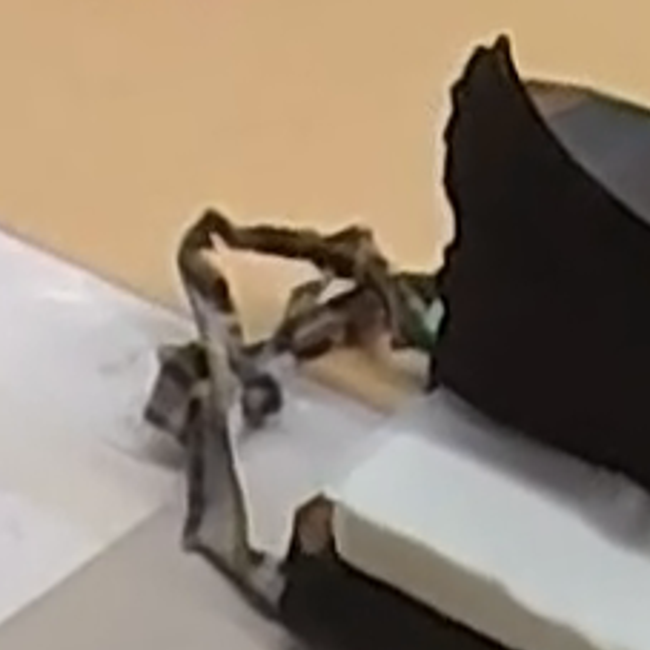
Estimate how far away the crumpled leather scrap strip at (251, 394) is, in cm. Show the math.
Endpoints: (371, 233), (185, 549)
Actual span ≈ 13.3 cm
Span in the image = √((371 − 185)² + (549 − 233)²) = 367 px
Focal length ≈ 1960 px
Depth = focal length × actual span / span in the image = 1960 × 13.3 / 367 = 71.0 cm
